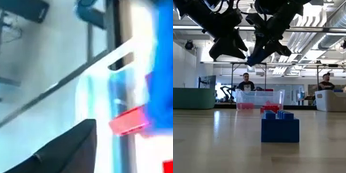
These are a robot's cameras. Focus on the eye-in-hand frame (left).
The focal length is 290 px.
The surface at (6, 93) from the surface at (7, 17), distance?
104.5 cm
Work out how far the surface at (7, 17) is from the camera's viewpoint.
412.7 cm
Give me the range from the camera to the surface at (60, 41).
301.8 cm
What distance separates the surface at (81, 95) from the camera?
38.6 cm
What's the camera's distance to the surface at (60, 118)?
261.8 cm
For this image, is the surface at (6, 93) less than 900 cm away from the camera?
yes
